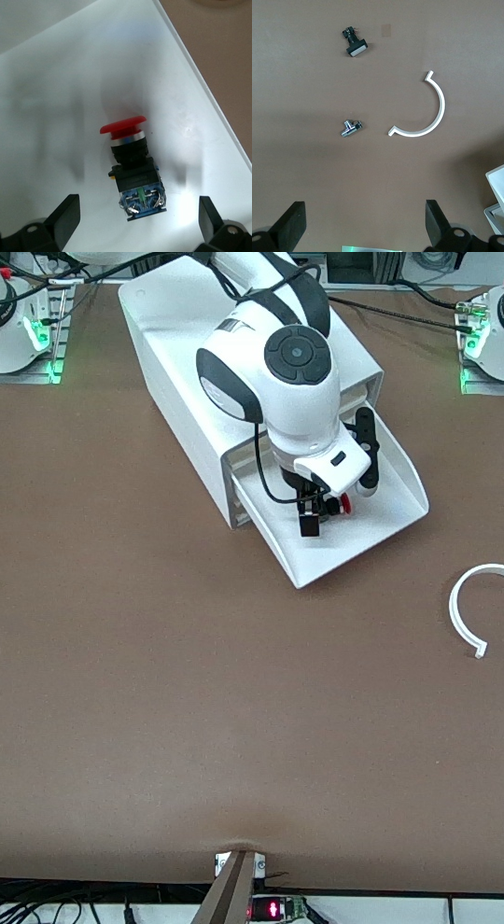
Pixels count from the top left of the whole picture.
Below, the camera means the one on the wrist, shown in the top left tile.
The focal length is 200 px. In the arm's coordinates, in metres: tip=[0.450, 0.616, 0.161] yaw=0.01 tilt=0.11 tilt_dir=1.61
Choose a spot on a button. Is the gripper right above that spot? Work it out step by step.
Button: pixel (134, 167)
Going straight down, the gripper lands at: (141, 200)
Error right in the picture ≈ -0.004 m
Error up in the picture ≈ 0.028 m
Picture right, in the arm's axes = (cos(yaw), sin(yaw)) = (cos(0.01), sin(0.01)) = (1.000, 0.010)
Picture up, in the arm's axes = (-sin(yaw), cos(yaw)) = (-0.010, 1.000)
Move = error right × picture right + error up × picture up = -0.004 × (1.000, 0.010) + 0.028 × (-0.010, 1.000) = (-0.004, 0.028) m
Target = tip + move = (0.450, 0.616) + (-0.004, 0.028) = (0.446, 0.644) m
Length of the move = √((-0.004)² + 0.028²) = 0.028 m
Lined up (within 0.02 m)? 0.028 ≥ 0.02, so no
